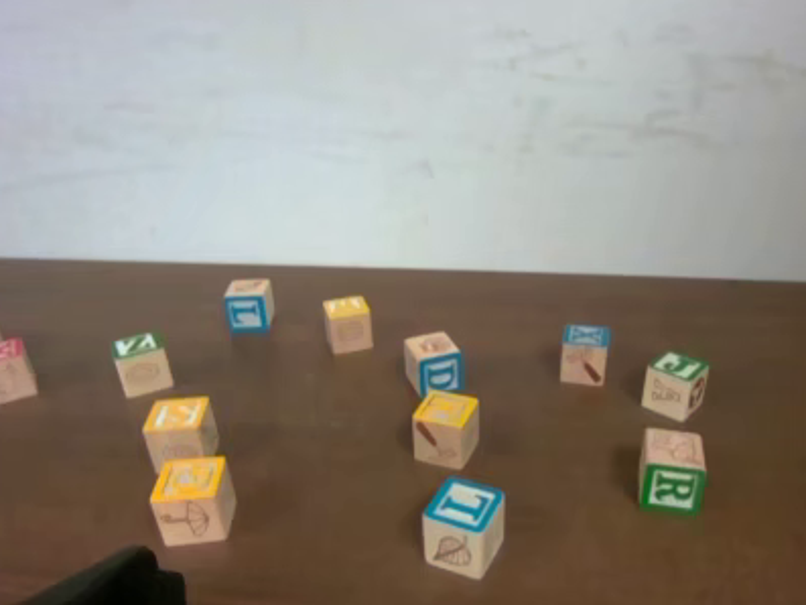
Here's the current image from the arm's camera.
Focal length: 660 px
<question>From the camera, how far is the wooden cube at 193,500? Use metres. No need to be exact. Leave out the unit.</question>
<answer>0.31</answer>
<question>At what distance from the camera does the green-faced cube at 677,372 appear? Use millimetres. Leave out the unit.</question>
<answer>425</answer>
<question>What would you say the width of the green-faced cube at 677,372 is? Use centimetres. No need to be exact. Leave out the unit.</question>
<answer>4</answer>
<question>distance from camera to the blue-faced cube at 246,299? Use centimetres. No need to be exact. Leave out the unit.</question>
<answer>51</answer>
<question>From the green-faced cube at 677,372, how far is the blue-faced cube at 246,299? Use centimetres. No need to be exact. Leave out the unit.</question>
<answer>33</answer>
